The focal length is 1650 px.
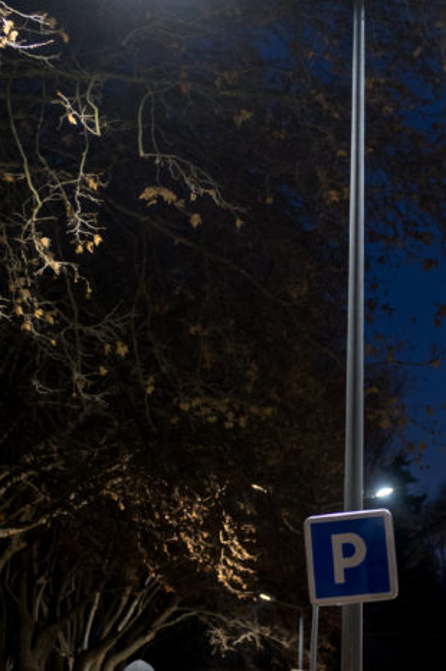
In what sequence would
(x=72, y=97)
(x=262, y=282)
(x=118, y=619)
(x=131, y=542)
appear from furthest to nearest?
(x=118, y=619) → (x=131, y=542) → (x=262, y=282) → (x=72, y=97)

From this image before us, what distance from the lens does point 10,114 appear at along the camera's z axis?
14.9m

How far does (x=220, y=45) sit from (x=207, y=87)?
0.64 metres

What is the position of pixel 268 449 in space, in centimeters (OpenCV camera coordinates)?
(65, 164, 2351)

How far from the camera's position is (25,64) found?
15164 millimetres

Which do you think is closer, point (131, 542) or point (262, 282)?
point (262, 282)

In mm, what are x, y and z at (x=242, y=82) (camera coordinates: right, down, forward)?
(188, -2423, 15843)

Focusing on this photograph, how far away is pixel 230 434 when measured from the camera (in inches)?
936

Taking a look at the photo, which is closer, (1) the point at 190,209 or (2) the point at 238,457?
(1) the point at 190,209

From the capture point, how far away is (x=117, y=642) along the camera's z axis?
51.0 meters

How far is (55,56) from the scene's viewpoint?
1427 centimetres

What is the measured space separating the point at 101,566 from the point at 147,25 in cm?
2678

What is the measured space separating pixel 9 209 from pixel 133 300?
2776mm

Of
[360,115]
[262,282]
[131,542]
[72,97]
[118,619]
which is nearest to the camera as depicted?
[360,115]

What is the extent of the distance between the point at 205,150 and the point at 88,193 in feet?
11.0

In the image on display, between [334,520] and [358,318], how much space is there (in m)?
1.67

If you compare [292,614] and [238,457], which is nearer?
[238,457]

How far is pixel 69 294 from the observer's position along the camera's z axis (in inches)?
675

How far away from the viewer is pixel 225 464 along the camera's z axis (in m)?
25.5

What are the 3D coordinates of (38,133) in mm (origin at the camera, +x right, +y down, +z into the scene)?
(-1719, -1882, 15464)

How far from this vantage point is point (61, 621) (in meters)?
45.6

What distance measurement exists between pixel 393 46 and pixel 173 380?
683cm

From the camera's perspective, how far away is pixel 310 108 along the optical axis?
16.0 metres
